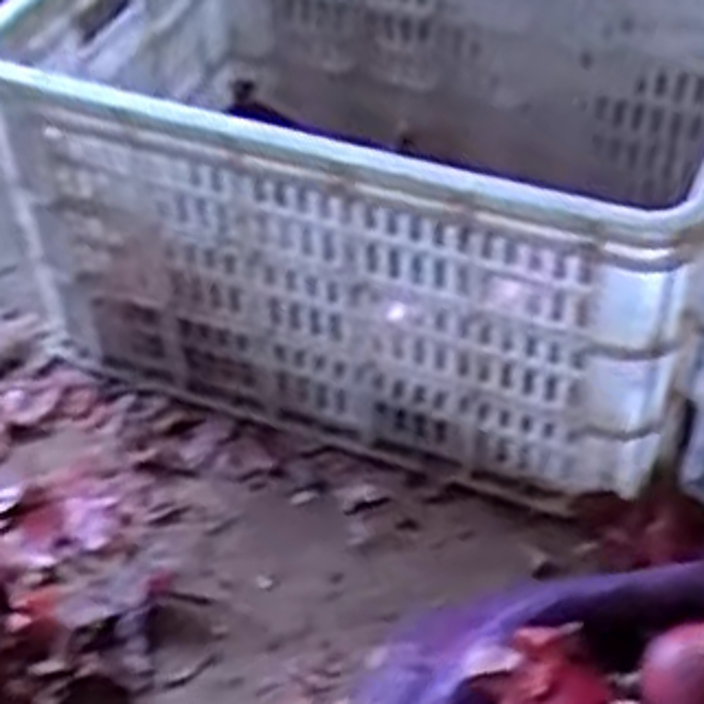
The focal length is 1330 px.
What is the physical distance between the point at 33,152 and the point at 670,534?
540 millimetres

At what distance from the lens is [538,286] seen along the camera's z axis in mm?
851

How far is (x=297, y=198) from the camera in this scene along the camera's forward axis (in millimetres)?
893

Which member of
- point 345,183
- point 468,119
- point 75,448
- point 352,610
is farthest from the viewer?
point 468,119

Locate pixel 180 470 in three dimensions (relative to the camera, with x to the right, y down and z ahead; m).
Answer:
(-0.133, 0.092, 1.036)

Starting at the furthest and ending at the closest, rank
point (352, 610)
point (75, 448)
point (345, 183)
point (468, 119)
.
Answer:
point (468, 119)
point (75, 448)
point (352, 610)
point (345, 183)

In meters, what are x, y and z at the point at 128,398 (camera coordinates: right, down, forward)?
(-0.184, 0.038, 1.101)

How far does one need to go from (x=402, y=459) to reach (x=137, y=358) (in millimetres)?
243

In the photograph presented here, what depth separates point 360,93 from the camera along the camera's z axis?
1.273 m

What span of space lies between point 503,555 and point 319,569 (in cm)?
13.5

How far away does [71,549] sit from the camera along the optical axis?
0.989 m

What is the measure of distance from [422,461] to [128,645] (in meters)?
0.260

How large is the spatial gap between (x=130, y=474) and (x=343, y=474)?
6.49 inches

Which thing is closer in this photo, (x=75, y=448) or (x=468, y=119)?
(x=75, y=448)

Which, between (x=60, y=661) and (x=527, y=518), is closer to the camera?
(x=60, y=661)

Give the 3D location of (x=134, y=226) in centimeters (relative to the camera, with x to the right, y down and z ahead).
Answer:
(-16.1, -9.3, 99.3)

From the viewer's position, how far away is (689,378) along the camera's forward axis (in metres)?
0.942

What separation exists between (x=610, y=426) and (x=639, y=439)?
21 millimetres

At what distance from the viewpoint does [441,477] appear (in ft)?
3.327

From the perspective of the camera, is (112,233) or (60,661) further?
(112,233)

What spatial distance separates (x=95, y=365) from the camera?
112.3 cm

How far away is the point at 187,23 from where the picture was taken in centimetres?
123.4

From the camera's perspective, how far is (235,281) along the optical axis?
987mm
